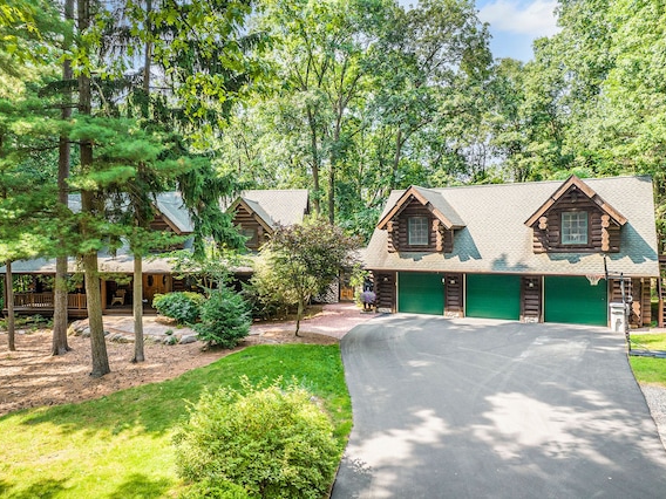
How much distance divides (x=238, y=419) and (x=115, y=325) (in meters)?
14.7

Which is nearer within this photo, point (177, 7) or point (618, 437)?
point (177, 7)

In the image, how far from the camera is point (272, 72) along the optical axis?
5422mm

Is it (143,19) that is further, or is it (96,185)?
(96,185)

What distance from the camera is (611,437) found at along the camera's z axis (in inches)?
296

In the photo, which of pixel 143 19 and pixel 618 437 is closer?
pixel 143 19

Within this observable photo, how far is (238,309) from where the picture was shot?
13913 millimetres

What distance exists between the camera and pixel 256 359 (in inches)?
469

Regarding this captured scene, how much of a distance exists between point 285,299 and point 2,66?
1116 centimetres

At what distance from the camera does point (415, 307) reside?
66.1ft

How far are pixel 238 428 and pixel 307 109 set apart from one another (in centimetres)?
2406

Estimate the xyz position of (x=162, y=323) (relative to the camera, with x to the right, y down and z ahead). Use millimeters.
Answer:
(-7488, 3263, 17888)

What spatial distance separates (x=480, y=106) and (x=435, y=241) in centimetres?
1172

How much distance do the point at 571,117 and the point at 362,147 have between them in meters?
14.7

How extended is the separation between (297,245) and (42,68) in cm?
954

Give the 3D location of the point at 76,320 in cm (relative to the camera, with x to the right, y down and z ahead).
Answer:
(-1297, 359, 2053)

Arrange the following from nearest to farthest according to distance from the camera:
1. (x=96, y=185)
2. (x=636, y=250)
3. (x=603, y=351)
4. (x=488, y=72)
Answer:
(x=96, y=185), (x=603, y=351), (x=636, y=250), (x=488, y=72)

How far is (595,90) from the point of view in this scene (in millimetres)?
27776

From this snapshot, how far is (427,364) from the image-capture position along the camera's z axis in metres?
11.8

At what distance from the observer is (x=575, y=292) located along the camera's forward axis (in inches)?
679

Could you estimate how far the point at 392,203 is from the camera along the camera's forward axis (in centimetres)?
2320

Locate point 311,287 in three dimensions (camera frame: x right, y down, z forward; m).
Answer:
(-0.76, 1.31, 14.20)

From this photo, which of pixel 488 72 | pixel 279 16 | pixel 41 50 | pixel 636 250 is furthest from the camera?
pixel 488 72
